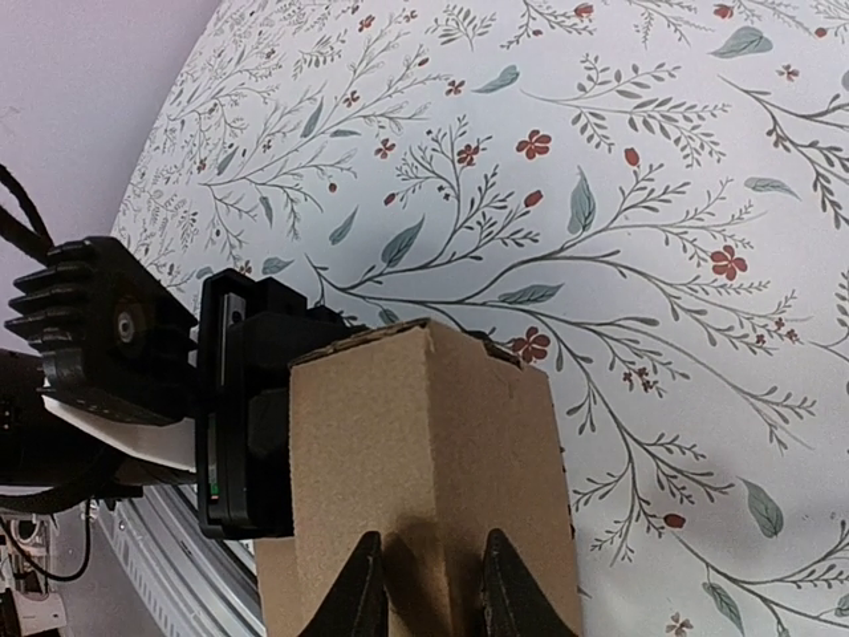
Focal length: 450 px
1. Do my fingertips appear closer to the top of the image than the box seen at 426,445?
No.
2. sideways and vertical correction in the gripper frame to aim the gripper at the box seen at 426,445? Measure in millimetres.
Go 1 millimetre to the left and 21 millimetres up.
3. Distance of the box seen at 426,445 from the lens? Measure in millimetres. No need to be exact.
96 millimetres.
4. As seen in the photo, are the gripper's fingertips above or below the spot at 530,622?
The gripper's fingertips appear above the spot at 530,622 in the photo.
